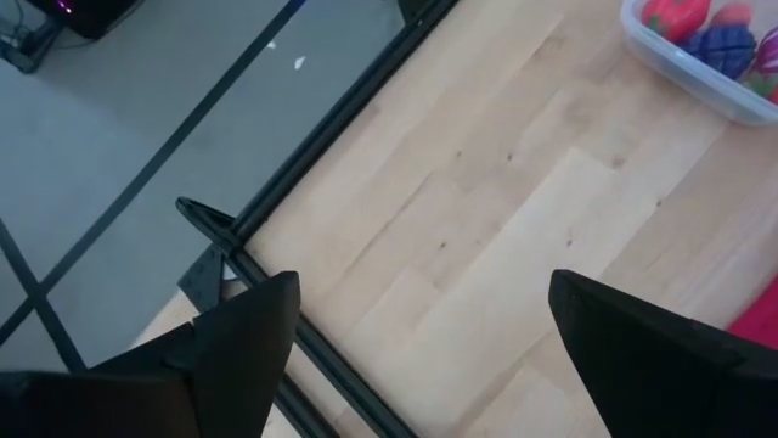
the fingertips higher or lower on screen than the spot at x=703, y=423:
higher
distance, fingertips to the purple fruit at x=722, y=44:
38 centimetres
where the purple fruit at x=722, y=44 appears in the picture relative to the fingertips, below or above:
above
